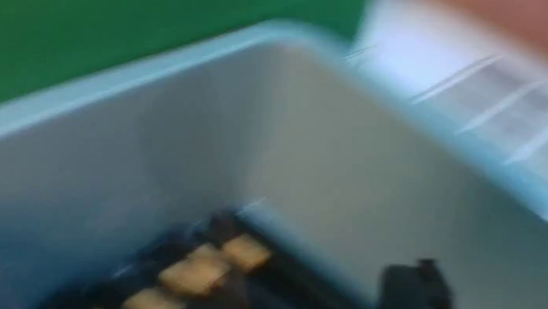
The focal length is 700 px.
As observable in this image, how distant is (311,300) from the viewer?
0.328m

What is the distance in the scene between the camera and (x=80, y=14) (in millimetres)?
280

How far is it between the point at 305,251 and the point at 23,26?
0.168 meters

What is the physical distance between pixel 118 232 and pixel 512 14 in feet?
1.336

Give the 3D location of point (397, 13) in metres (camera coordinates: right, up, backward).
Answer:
(0.109, 0.124, -0.614)

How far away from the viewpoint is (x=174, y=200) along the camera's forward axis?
32.8 cm

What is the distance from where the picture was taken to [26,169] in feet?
0.836

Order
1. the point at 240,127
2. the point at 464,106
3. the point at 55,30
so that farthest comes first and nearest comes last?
the point at 464,106 > the point at 240,127 > the point at 55,30

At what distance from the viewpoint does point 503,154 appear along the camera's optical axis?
0.475 meters

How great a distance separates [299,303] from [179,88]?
114 millimetres

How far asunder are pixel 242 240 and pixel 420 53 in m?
0.284

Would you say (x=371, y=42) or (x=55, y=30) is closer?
(x=55, y=30)

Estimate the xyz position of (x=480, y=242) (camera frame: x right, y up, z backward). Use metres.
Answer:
(0.086, -0.037, -0.292)

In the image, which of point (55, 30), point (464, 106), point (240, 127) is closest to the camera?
point (55, 30)

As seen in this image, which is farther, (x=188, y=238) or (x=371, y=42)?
(x=371, y=42)

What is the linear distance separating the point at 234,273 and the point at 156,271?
36 millimetres

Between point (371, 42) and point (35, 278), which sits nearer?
point (35, 278)

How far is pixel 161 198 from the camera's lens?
1.051ft

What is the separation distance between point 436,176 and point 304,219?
8.1cm

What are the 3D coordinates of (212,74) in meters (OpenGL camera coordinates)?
(-0.026, 0.033, -0.296)

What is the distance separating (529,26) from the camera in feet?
1.892

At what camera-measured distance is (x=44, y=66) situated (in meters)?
0.287

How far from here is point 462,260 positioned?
0.300 metres
